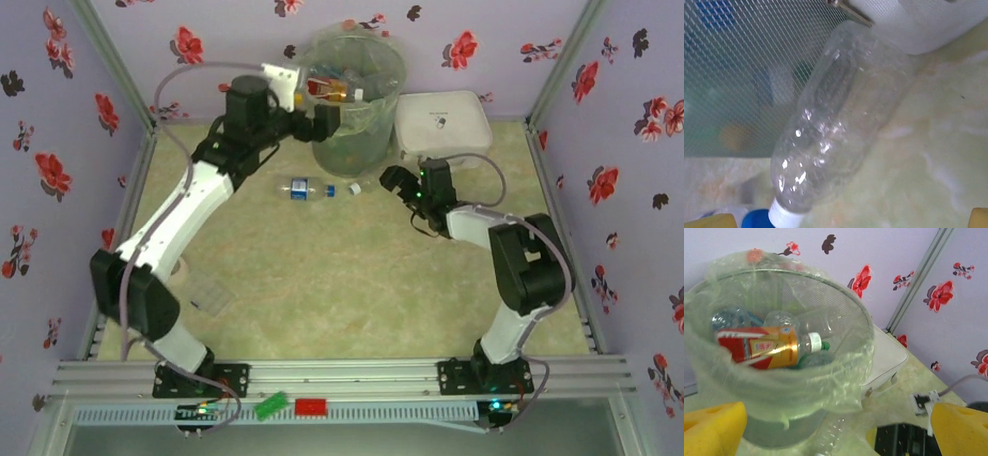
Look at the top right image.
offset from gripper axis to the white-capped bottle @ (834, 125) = left: 1.0 centimetres and up: 1.6 centimetres
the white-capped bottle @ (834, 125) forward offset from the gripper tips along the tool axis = 6.2 centimetres
